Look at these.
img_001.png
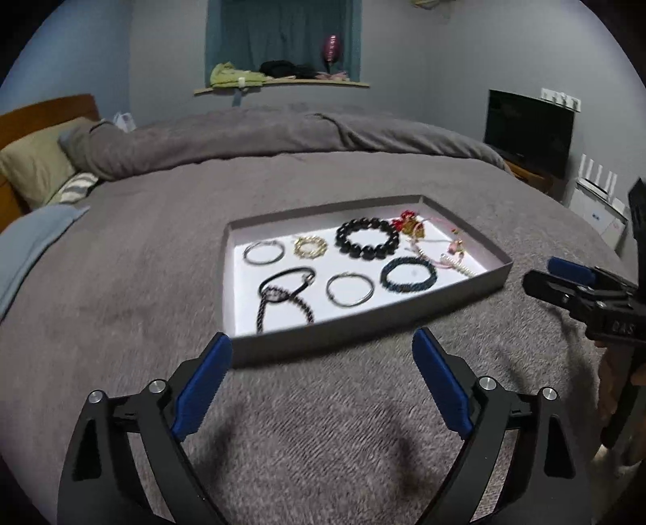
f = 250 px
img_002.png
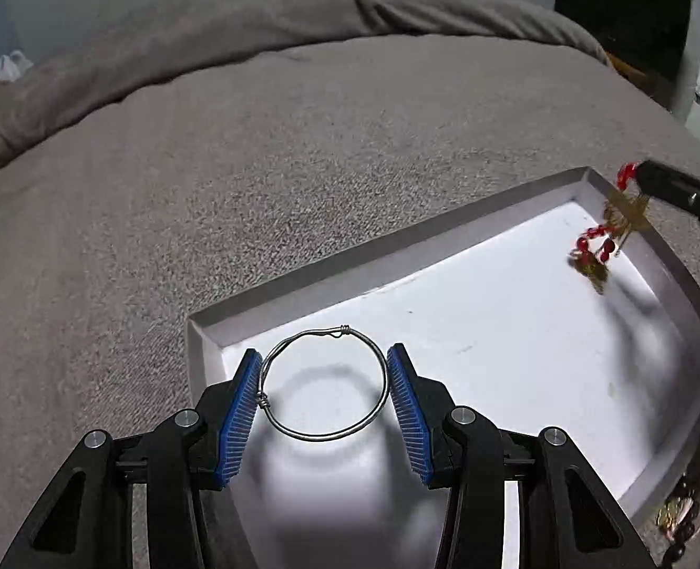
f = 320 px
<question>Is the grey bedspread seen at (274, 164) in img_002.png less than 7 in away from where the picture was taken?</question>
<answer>No.</answer>
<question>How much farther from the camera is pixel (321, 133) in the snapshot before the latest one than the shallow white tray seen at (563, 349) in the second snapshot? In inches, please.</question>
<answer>22.3 in.</answer>
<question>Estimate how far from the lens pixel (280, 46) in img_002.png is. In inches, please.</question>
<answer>~17.1 in.</answer>
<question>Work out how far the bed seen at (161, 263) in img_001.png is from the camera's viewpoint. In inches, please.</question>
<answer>~11.0 in.</answer>
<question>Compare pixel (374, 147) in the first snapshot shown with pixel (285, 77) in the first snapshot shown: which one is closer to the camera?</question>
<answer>Pixel (374, 147) in the first snapshot shown.</answer>
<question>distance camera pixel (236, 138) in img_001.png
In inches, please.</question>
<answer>~27.0 in.</answer>
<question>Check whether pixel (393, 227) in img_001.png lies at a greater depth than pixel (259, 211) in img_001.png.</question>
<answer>No.</answer>
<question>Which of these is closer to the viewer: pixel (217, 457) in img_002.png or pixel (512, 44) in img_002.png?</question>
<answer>Pixel (217, 457) in img_002.png.</answer>
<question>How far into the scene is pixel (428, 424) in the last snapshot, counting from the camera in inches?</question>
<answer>~3.2 in.</answer>
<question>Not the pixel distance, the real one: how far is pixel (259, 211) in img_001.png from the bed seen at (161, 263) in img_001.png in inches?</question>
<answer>~7.0 in.</answer>
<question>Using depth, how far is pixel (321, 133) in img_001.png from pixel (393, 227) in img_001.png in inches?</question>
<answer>~22.0 in.</answer>
